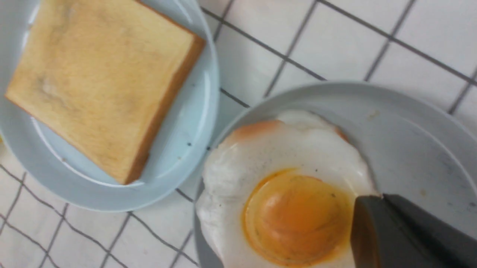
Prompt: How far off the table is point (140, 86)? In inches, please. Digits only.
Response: 0.8

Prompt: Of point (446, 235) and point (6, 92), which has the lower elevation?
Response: point (6, 92)

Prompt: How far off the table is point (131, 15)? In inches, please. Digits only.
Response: 0.8

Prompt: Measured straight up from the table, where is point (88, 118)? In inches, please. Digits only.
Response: 0.7

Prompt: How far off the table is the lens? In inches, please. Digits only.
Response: 8.6

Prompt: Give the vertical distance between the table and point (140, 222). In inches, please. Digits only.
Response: 0.0

